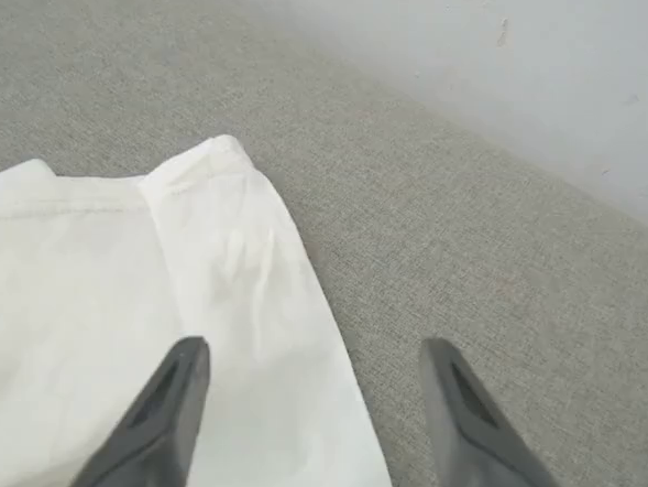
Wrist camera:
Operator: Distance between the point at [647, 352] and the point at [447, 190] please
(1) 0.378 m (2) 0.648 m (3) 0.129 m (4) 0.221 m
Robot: (3) 0.129 m
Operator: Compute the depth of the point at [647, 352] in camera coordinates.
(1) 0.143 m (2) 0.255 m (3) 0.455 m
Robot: (2) 0.255 m
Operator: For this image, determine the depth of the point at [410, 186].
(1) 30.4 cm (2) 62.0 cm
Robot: (1) 30.4 cm
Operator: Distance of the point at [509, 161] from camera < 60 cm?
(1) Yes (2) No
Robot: (1) Yes
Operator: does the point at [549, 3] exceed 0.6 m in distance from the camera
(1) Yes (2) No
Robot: (2) No
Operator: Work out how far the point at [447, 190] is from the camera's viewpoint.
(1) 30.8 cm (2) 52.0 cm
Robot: (1) 30.8 cm
